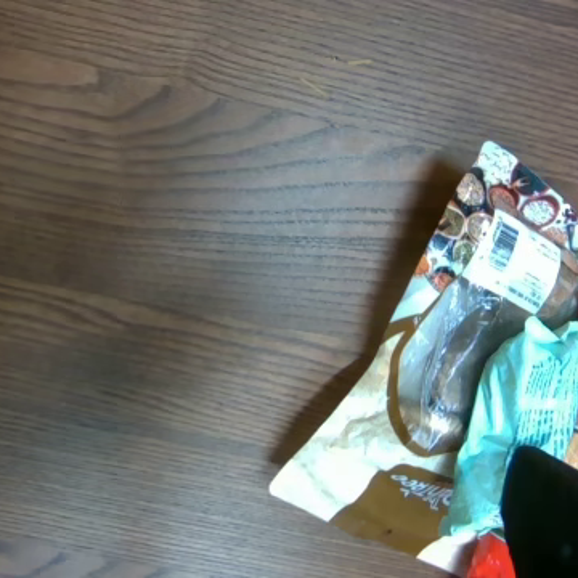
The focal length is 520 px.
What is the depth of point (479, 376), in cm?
27.7
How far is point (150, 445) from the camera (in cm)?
31.4
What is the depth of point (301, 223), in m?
0.301
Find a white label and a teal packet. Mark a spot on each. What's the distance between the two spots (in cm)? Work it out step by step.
White label: pixel (514, 264), depth ≈ 26.8 cm
Teal packet: pixel (535, 370), depth ≈ 26.2 cm
Gap in the image plane ≈ 5.5 cm
Depth gap = 26.8 - 26.2 = 0.6 cm
Total distance = sqrt(gap in the image plane^2 + depth gap^2) = sqrt(5.5^2 + 0.6^2) = 5.5 cm
